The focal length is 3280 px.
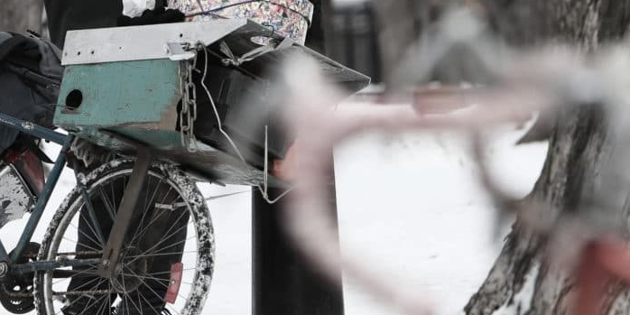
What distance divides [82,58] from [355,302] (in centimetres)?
248

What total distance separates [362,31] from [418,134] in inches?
2857

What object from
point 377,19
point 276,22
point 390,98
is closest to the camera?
point 390,98

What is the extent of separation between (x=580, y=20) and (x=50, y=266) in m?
2.28

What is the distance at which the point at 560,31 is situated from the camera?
83.9 ft

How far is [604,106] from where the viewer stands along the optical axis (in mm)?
2247

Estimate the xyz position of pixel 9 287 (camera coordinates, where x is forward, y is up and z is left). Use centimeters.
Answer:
(1097, -43, 102)

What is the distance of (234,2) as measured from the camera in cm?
1003

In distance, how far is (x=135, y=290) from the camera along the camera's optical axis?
1070cm

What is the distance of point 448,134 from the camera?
206 cm

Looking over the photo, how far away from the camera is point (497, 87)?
2.00 metres

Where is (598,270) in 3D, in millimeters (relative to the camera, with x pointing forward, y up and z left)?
(2548, -88, -221)

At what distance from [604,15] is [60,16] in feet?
12.5

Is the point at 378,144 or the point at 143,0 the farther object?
the point at 143,0

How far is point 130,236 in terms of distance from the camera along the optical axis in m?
10.8

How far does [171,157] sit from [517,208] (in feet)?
27.2

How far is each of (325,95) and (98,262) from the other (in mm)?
8270

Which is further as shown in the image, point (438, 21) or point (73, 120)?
point (73, 120)

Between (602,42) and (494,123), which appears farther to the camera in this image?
(602,42)

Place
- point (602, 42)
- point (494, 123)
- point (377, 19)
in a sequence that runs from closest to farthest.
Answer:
point (494, 123) → point (602, 42) → point (377, 19)

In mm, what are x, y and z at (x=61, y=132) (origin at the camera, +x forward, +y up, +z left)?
(11118, 86, 857)

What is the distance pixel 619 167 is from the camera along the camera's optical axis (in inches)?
89.5

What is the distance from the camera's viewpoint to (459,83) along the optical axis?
232 centimetres
